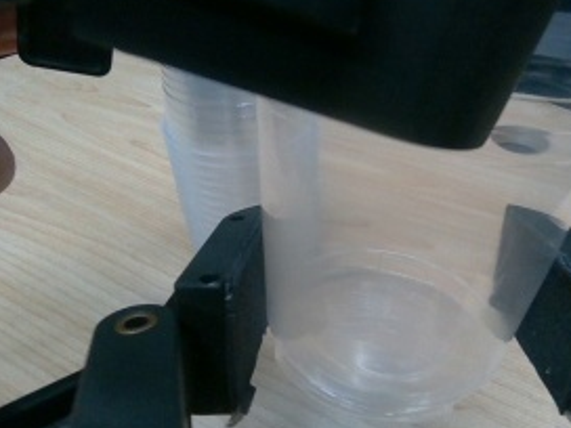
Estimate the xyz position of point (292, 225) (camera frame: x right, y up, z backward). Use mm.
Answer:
(1, -2, -78)

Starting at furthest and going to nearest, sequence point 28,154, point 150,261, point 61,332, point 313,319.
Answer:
point 28,154, point 150,261, point 61,332, point 313,319

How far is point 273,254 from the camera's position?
87mm

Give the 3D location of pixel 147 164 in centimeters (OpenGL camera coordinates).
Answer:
(-10.4, 3.8, -36.4)

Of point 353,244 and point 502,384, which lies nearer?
point 353,244

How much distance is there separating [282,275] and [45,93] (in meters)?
0.471

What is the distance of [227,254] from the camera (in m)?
0.084

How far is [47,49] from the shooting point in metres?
0.108

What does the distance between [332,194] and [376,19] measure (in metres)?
0.036

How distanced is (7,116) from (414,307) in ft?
1.507

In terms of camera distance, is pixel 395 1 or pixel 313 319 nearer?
pixel 395 1

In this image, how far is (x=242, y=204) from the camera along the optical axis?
20.9cm

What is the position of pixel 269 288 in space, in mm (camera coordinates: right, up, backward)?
(-3, -15, -93)

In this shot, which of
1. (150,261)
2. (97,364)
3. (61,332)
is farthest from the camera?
(150,261)

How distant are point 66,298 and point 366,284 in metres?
0.227

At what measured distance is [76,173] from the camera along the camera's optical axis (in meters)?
0.359

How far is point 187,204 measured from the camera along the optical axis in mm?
226

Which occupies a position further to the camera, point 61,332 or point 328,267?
point 61,332

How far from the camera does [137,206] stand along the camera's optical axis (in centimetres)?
32.3

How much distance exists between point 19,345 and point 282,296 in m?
0.201

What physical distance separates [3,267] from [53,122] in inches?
7.25

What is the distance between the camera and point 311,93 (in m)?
0.039

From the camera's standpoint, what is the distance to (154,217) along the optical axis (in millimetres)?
312
